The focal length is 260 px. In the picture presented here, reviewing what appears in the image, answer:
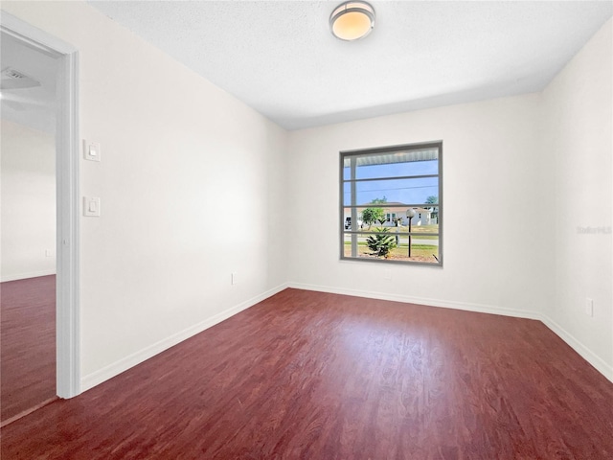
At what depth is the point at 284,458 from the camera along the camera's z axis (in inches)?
47.4

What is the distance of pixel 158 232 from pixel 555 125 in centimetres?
405

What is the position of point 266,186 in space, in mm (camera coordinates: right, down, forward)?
(-584, -640, 3748)

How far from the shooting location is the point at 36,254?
5.11 metres

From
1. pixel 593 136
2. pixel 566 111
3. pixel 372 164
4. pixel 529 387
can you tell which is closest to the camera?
pixel 529 387

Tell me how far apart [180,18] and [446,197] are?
130 inches

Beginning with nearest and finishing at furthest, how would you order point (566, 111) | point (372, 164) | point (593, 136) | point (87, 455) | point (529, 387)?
point (87, 455)
point (529, 387)
point (593, 136)
point (566, 111)
point (372, 164)

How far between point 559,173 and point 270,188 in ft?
11.0

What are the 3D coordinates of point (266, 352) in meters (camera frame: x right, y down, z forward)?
(-0.34, 1.05, 2.21)

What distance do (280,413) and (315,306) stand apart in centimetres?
191

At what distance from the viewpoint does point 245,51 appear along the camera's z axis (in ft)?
7.28

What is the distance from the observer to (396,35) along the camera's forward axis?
6.64ft

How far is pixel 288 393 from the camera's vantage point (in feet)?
5.48

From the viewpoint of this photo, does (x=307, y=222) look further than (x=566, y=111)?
Yes

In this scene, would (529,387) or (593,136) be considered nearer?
(529,387)

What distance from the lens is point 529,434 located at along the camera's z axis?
1.34 metres

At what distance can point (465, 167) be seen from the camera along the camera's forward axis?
3213 mm

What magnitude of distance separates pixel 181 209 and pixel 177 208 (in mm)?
43

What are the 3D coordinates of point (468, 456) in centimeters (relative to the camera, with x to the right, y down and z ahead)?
(77, 107, 121)

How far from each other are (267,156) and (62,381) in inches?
123

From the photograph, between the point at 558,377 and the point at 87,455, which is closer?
the point at 87,455

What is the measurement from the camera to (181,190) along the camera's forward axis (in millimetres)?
2434

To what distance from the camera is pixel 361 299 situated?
3670 millimetres
